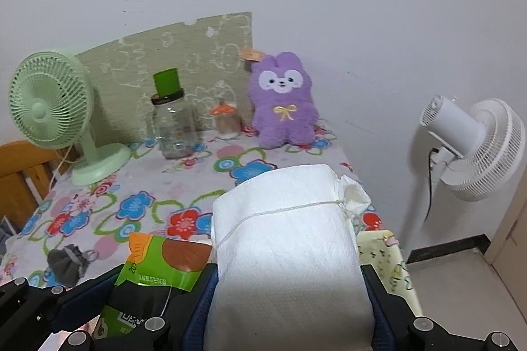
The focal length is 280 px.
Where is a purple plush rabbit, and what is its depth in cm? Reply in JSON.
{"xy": [280, 86], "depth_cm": 52.9}
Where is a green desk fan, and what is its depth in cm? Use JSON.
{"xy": [66, 106], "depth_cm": 36.8}
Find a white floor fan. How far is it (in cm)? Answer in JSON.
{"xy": [481, 151], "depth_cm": 52.9}
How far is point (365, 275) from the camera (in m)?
0.103
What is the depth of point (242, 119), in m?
0.666
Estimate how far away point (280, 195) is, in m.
0.121
